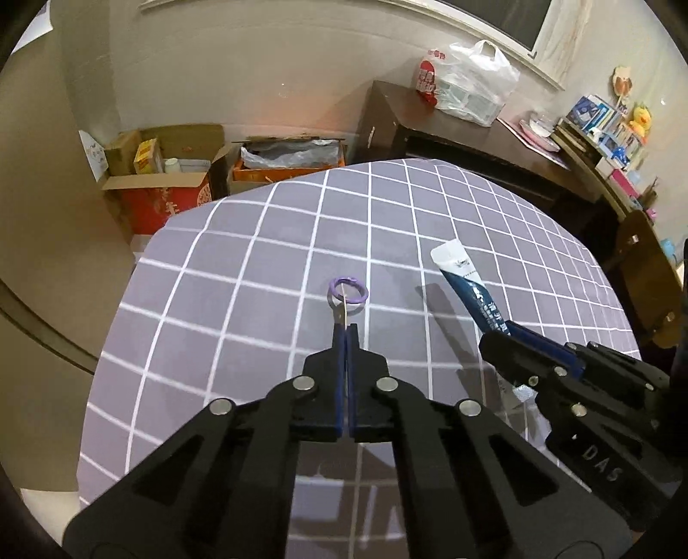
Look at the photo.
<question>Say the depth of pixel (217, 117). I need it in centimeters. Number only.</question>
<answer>77.4</answer>
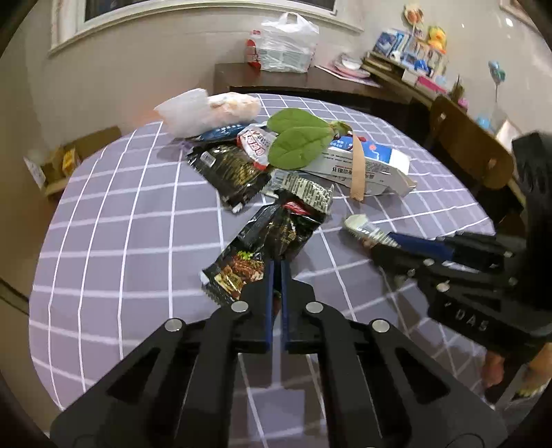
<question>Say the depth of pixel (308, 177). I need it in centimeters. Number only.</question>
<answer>20.5</answer>
